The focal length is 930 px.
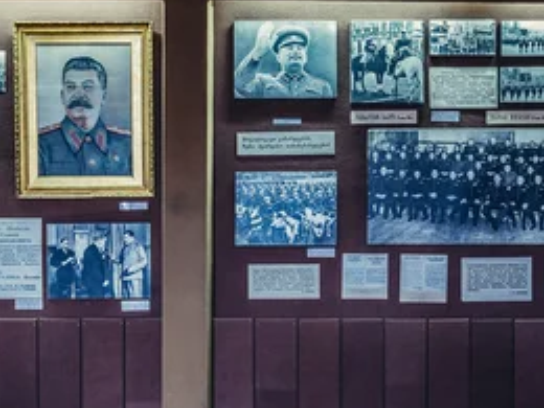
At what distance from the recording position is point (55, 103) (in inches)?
263

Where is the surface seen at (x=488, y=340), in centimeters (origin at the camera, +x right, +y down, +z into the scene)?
(153, 96, 651)

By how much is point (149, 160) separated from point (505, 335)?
280cm

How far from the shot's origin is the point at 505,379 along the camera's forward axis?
6498 mm

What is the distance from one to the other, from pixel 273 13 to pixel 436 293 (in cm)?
230

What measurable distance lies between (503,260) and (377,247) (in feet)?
2.95

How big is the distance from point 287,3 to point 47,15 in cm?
169

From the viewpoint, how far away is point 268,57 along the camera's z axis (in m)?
6.62

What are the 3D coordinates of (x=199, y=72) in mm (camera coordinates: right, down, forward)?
(-490, -900, 6484)

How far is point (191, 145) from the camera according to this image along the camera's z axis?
21.3 ft

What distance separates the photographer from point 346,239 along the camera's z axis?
6.65m

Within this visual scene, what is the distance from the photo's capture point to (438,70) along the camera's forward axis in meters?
6.58

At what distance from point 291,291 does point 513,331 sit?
1600mm

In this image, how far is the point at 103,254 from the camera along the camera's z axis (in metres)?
6.71

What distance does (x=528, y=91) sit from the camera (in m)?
6.56

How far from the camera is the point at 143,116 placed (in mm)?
6637

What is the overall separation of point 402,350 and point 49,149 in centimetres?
286

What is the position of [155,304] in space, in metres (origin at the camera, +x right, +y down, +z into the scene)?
(-0.83, 0.72, 6.71)
